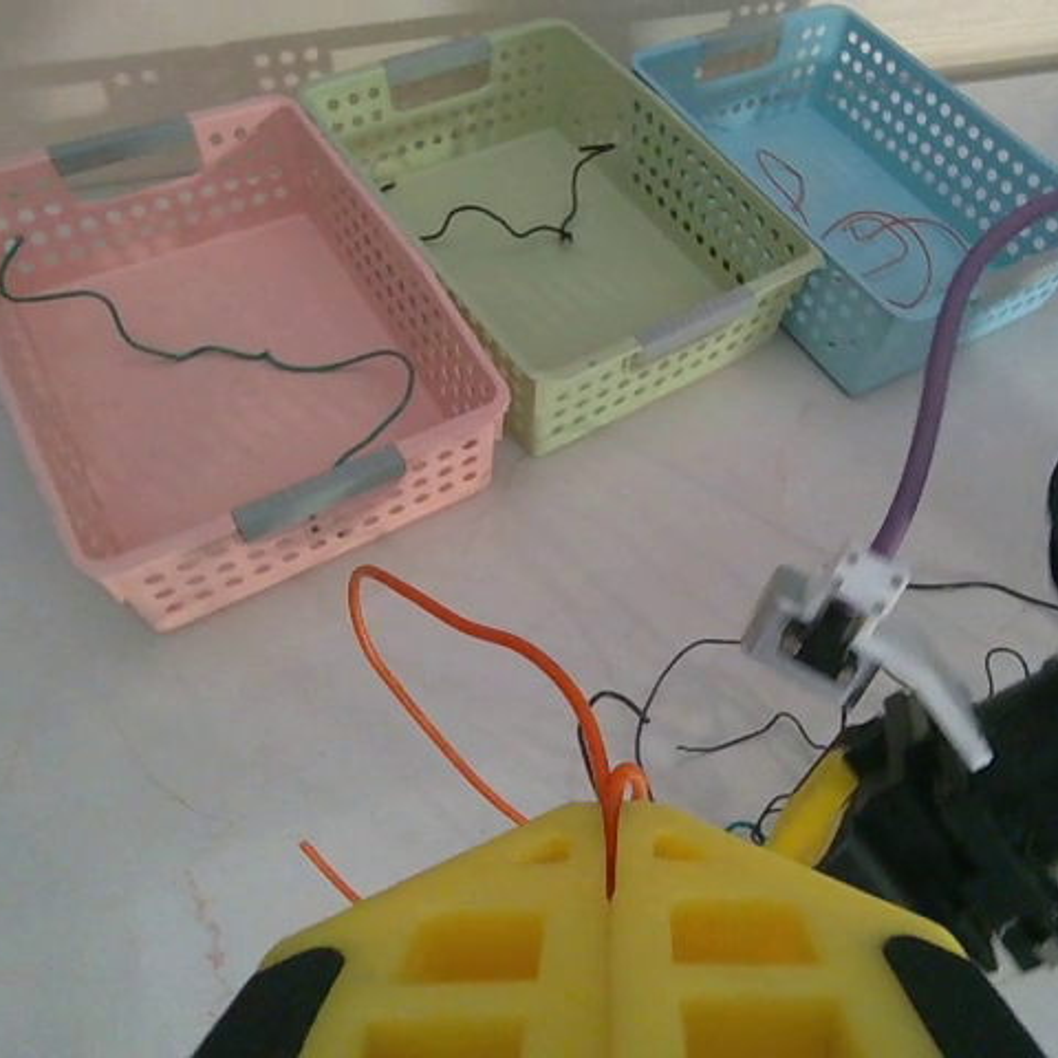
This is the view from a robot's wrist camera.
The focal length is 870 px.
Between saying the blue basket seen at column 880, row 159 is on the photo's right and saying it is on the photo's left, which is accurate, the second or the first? The first
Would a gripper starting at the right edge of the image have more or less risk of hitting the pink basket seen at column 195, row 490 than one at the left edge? Less
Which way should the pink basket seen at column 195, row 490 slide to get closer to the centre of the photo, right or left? Right
